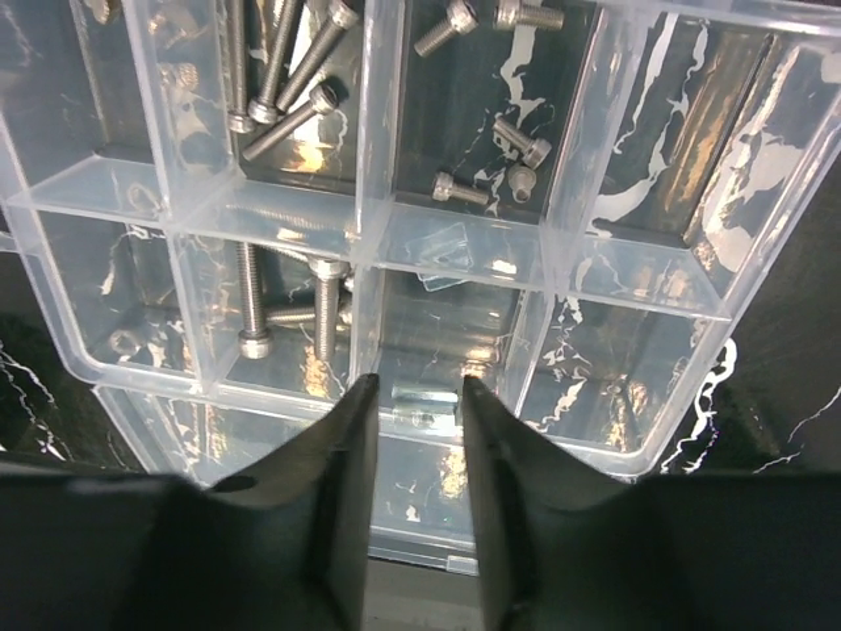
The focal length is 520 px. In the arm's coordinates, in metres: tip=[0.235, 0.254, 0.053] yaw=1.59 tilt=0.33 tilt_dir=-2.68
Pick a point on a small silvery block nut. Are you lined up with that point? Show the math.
Small silvery block nut: at (423, 398)
Where the gripper would land: (438, 307)
Error right in the image ≈ -0.004 m
Error up in the image ≈ -0.029 m
Image right, in the arm's axes = (cos(yaw), sin(yaw)) = (cos(1.59), sin(1.59)) = (-0.019, 1.000)
Image up, in the arm's axes = (-sin(yaw), cos(yaw)) = (-1.000, -0.019)
Move = error right × image right + error up × image up = -0.004 × (-0.019, 1.000) + (-0.029) × (-1.000, -0.019) = (0.029, -0.003) m
Goal = tip + move = (0.235, 0.254) + (0.029, -0.003) = (0.264, 0.251) m
Length of the move = √(0.029² + (-0.003)²) = 0.029 m
Lined up (within 0.02 m)? 0.029 ≥ 0.02, so no
